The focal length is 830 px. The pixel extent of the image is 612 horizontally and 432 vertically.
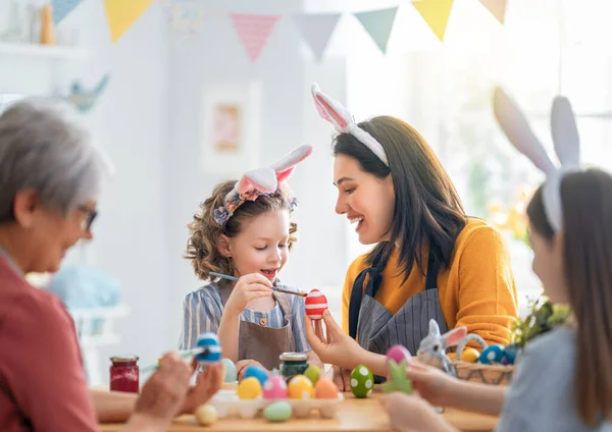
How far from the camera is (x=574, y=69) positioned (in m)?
4.29

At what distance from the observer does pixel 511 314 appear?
6.66 feet

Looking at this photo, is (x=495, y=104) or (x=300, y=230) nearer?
(x=495, y=104)

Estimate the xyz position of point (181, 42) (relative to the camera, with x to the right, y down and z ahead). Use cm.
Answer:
(-70, -97, 463)

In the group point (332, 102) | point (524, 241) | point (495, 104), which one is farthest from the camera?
point (524, 241)

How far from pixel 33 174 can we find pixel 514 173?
3.68 m

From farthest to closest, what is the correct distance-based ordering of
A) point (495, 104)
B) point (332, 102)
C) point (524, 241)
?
1. point (524, 241)
2. point (332, 102)
3. point (495, 104)

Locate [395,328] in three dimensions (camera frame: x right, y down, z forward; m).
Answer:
(0.22, 0.28, 2.06)

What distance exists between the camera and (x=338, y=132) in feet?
7.53

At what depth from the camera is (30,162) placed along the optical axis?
4.00 ft

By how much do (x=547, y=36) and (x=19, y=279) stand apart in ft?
12.0

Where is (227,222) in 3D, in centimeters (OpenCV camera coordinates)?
(-22, 2, 238)

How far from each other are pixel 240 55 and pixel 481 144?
1409 mm

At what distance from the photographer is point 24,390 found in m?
1.17

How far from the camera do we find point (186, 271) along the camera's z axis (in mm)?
4656

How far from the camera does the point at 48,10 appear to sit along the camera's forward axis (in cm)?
419

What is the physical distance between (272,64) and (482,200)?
1.36 m

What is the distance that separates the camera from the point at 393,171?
2191 millimetres

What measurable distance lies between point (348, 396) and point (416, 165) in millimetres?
682

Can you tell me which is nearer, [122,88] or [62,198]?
[62,198]

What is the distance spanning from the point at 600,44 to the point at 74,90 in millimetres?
2706

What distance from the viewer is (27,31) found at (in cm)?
419

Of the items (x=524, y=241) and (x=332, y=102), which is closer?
(x=332, y=102)
